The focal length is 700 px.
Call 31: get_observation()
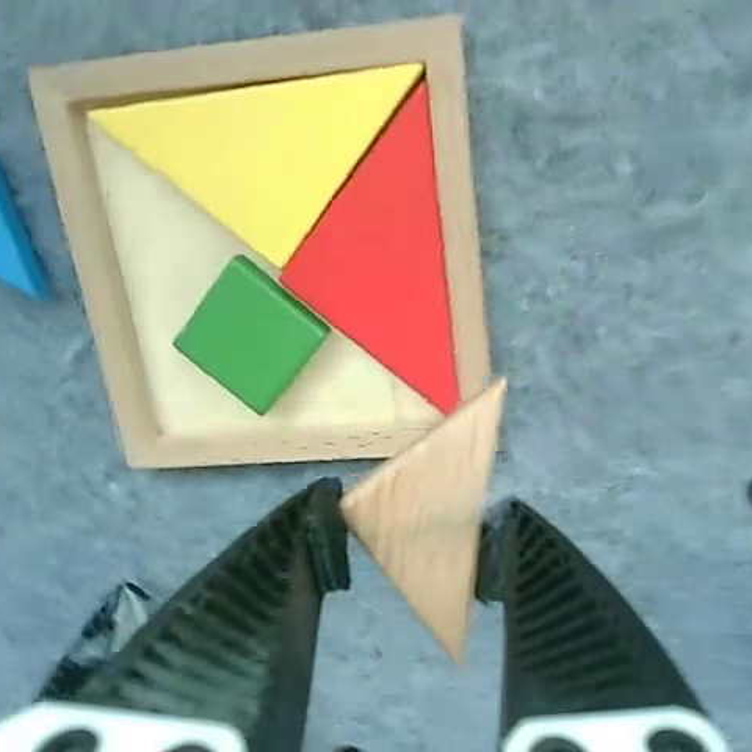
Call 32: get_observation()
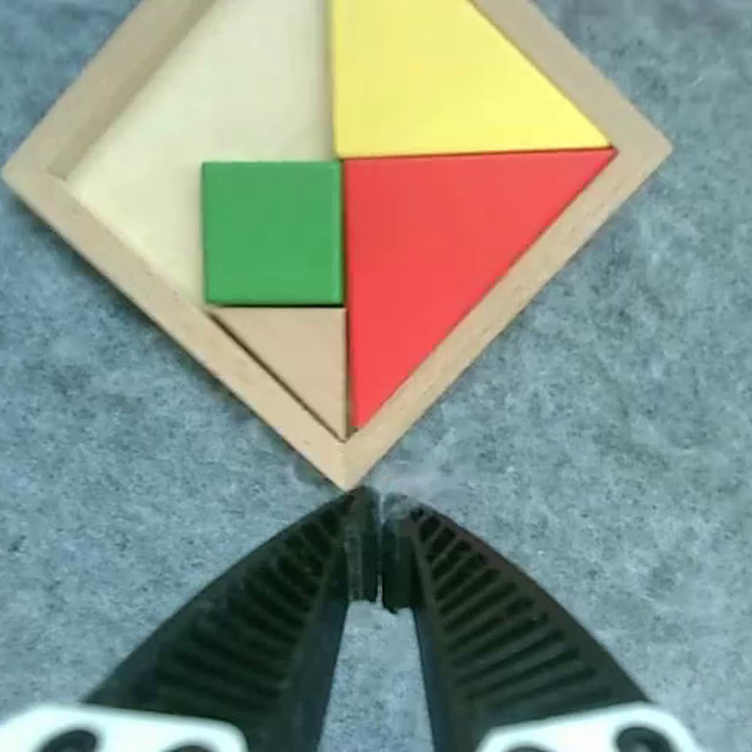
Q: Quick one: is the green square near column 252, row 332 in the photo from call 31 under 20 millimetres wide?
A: no
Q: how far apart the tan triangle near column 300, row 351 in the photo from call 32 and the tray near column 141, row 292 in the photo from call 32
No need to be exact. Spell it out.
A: forty-three millimetres
